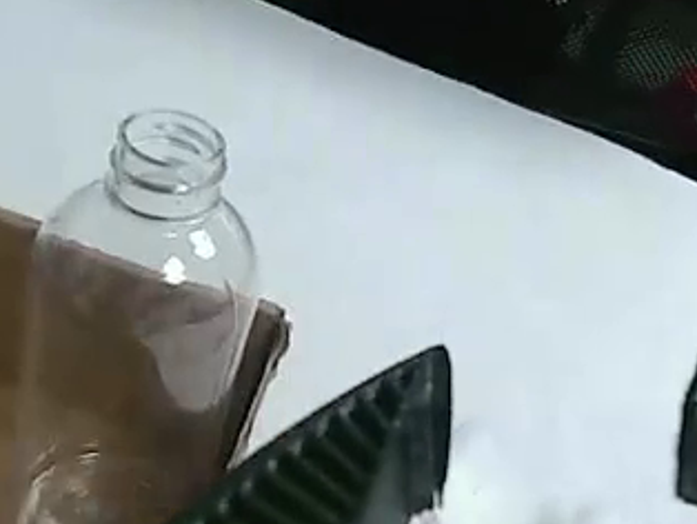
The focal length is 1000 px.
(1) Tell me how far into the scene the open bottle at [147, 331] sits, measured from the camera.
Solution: 0.188 m
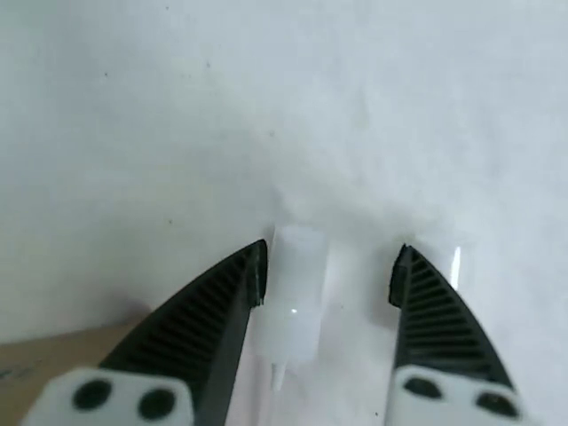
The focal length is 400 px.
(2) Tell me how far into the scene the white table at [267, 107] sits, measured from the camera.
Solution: 0.134 m
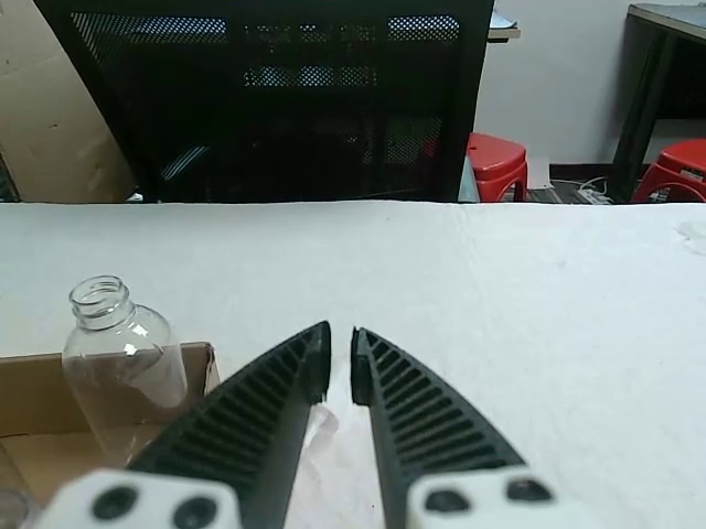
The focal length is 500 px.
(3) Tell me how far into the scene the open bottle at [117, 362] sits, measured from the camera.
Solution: 0.178 m
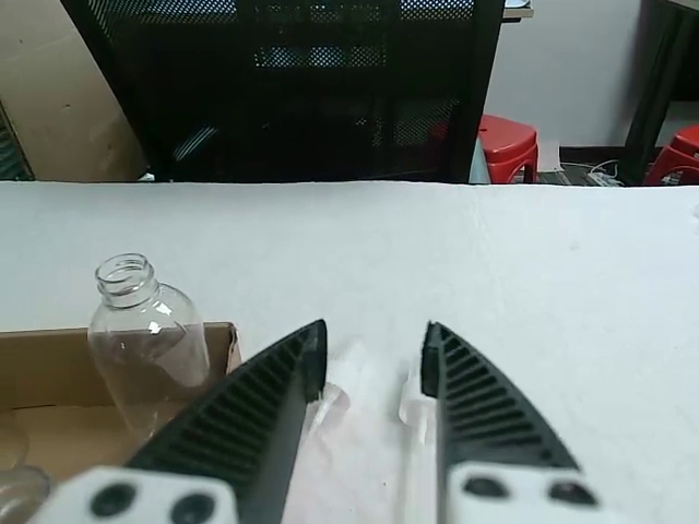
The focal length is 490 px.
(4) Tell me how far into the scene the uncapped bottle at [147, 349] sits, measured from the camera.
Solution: 0.180 m
